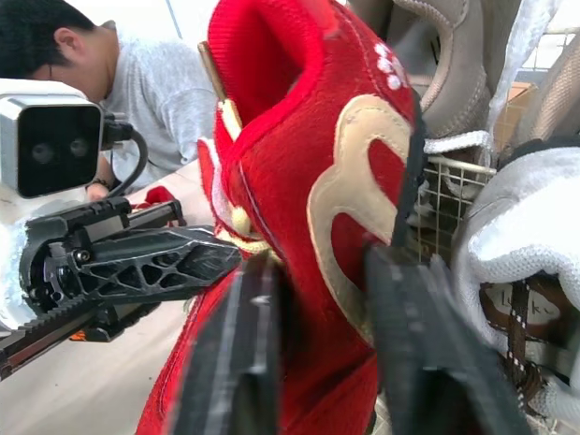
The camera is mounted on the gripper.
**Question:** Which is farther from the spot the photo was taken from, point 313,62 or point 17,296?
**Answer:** Point 17,296

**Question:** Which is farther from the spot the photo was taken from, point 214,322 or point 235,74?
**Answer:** Point 235,74

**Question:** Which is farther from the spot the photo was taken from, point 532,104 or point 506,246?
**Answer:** Point 532,104

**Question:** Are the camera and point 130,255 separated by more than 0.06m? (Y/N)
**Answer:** Y

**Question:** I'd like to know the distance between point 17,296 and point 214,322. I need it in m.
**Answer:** 0.132m

